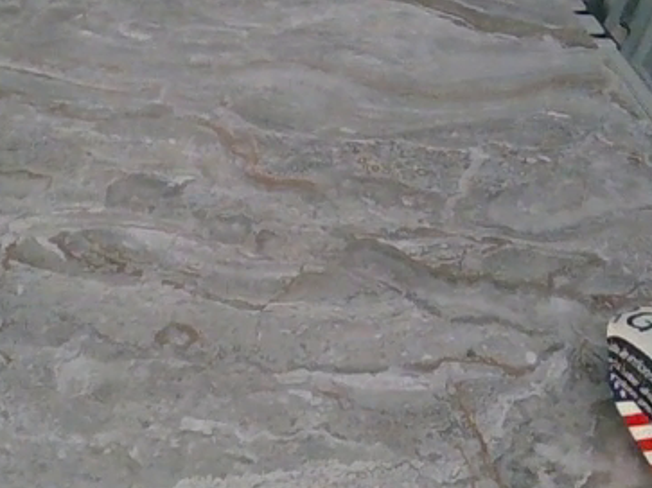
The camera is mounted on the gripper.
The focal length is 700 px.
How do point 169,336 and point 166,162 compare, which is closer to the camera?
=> Point 169,336.
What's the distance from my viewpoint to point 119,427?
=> 212 millimetres.
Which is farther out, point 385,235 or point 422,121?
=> Point 422,121.
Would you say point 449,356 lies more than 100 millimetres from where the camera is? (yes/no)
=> Yes.
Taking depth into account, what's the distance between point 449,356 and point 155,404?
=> 102 millimetres.
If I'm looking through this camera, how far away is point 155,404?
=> 219 millimetres.
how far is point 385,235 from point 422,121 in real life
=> 84 millimetres.
